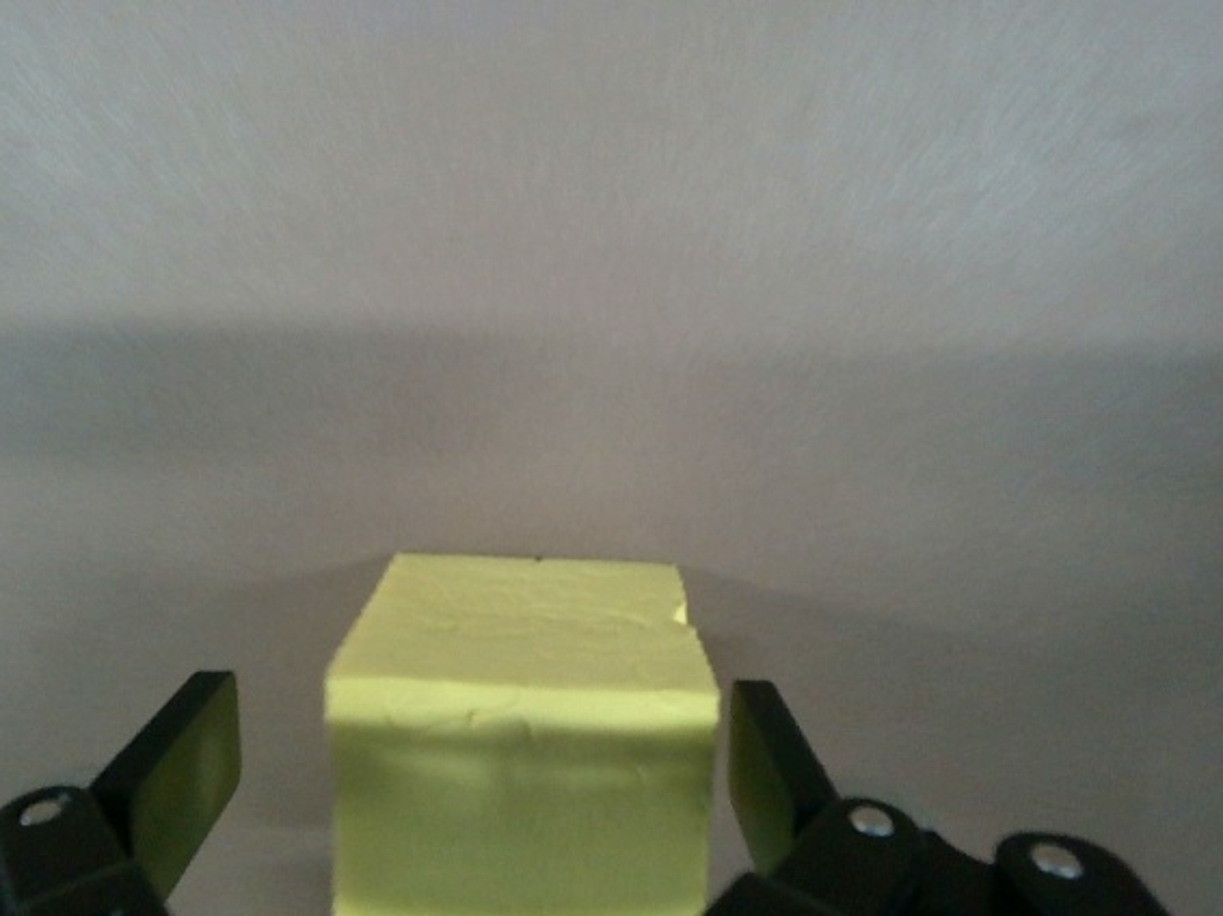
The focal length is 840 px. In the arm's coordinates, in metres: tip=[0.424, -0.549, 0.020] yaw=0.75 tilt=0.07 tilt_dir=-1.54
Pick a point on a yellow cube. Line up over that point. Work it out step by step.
Yellow cube: at (523, 735)
Spot straight below the gripper: (485, 723)
Error right in the picture ≈ 0.009 m
Error up in the picture ≈ 0.014 m
Picture right, in the arm's axes = (cos(yaw), sin(yaw)) = (cos(0.75), sin(0.75)) = (0.732, 0.682)
Picture up, in the arm's axes = (-sin(yaw), cos(yaw)) = (-0.682, 0.732)
Move = error right × picture right + error up × picture up = 0.009 × (0.732, 0.682) + 0.014 × (-0.682, 0.732) = (-0.003, 0.016) m
Goal = tip + move = (0.424, -0.549) + (-0.003, 0.016) = (0.421, -0.533) m
Distance to move = √((-0.003)² + 0.016²) = 0.016 m
Lined up to begin with (within 0.02 m)? 0.016 < 0.02, so yes
